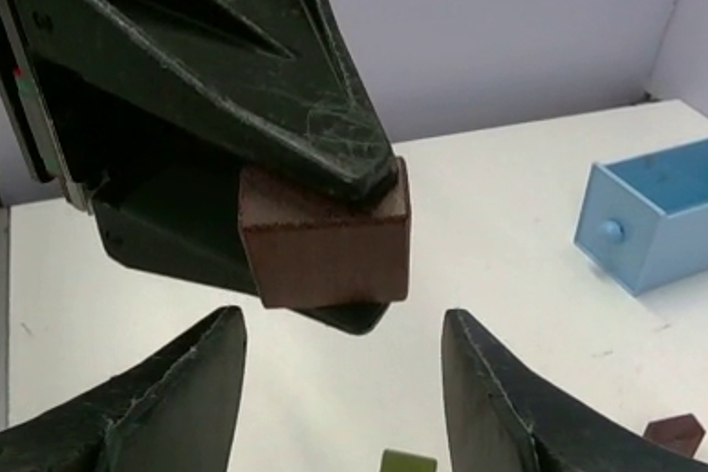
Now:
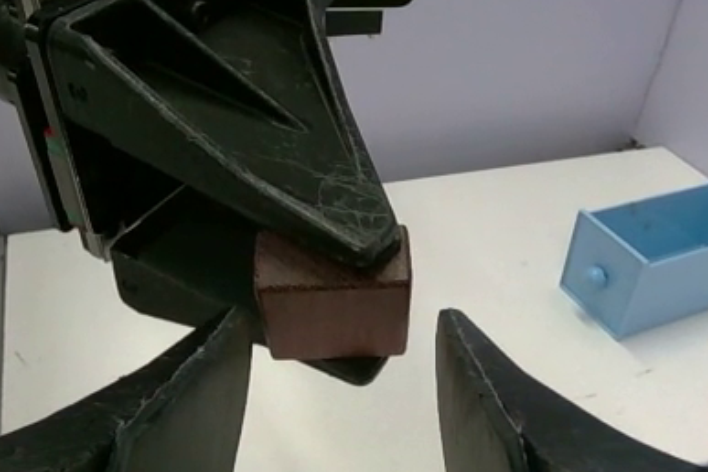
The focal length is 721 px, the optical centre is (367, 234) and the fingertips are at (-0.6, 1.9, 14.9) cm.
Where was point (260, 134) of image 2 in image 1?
[244, 63]
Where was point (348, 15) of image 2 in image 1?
out of view
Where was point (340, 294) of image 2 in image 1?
[332, 233]
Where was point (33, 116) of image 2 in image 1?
[0, 54]
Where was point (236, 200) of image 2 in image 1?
[217, 132]
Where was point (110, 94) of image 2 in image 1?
[76, 19]
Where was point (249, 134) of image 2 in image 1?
[231, 63]
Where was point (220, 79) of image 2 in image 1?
[199, 6]
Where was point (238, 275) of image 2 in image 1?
[225, 222]
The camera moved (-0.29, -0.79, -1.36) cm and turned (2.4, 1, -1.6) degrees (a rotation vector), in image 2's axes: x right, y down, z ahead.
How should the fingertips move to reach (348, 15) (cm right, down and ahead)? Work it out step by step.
In image 1: out of view, so can't triangulate
Depth by eye ≈ 25.8 cm
Right of the camera = (x - centre x) · depth / focal length = (348 - 367) · 25.8 / 721 = -0.7 cm
Down from the camera = (y - centre y) · depth / focal length = (15 - 234) · 25.8 / 721 = -7.8 cm
From the fingertips = (right, down, depth) - fingertips = (-0.7, -7.8, 25.8) - (-0.6, 1.9, 14.9) = (-0.1, -9.7, 10.9) cm
Would the fingertips close on that exact spot? no
